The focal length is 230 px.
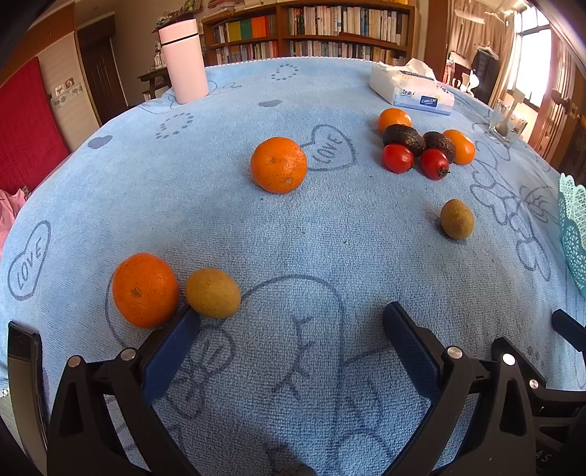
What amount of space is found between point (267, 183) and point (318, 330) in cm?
9.6

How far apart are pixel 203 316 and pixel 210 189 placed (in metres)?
0.10

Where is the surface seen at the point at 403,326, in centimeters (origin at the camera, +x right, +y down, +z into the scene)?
(4.9, 3.7, 8.5)

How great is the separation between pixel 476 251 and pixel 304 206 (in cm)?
13.3

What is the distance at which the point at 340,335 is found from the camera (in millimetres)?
101

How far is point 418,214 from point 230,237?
0.13 meters

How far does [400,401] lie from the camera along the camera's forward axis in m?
0.08

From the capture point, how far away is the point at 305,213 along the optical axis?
0.477ft

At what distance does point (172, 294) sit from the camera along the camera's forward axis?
0.10 m

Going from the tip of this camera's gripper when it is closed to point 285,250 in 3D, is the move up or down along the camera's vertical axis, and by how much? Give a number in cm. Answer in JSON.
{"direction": "up", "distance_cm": 3.0}

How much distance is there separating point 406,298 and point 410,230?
50 millimetres

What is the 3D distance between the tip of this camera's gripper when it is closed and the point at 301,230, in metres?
0.04

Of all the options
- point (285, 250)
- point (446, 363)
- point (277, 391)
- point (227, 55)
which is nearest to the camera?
point (446, 363)

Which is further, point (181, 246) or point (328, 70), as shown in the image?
point (328, 70)

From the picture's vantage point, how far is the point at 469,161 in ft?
0.57

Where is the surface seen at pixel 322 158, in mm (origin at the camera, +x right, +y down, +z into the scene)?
(27, -71, 182)

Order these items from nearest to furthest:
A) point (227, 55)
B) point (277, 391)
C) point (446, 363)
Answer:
point (446, 363), point (277, 391), point (227, 55)

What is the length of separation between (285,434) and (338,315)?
0.210 feet

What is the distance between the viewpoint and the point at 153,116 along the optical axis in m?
0.25

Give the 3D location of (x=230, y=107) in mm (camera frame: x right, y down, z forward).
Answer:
(-78, -176, 250)

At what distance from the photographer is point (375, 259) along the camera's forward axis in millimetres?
124

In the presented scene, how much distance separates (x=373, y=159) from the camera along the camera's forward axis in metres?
0.18

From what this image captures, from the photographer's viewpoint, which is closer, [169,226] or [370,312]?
[370,312]

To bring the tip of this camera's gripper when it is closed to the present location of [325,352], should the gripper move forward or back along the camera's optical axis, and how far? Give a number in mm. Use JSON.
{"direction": "back", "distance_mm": 35}

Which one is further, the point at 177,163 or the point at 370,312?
the point at 177,163

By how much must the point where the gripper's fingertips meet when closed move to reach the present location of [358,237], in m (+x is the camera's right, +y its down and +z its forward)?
(0.042, -0.037, 0.004)

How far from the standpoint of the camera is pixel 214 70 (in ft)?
1.16
